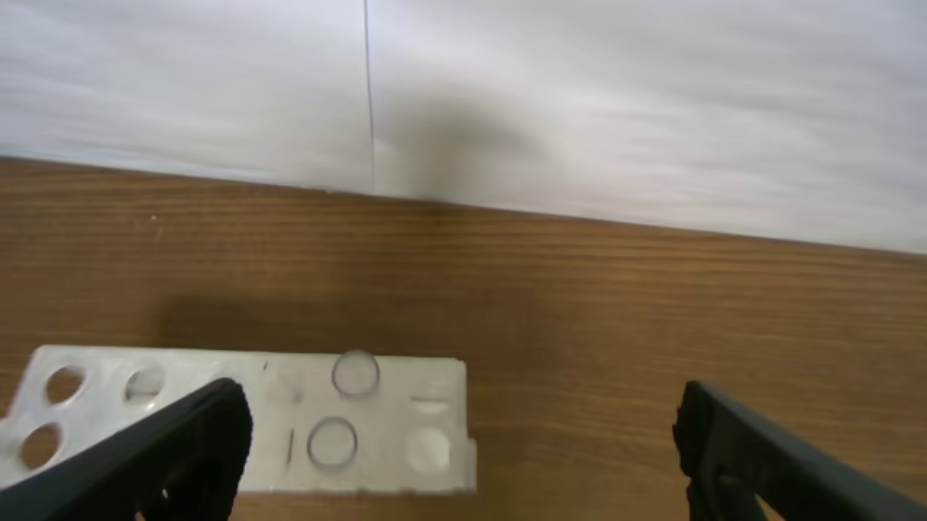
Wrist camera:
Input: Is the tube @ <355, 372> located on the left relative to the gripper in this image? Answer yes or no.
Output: Yes
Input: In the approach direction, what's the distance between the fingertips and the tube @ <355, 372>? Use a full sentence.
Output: The gripper's remaining advance to be level with the tube @ <355, 372> is 0.087 m.
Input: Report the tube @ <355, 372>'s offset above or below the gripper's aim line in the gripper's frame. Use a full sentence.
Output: The TCP, moving up or down in the gripper frame to center on the tube @ <355, 372>, needs to go 0.067 m down.
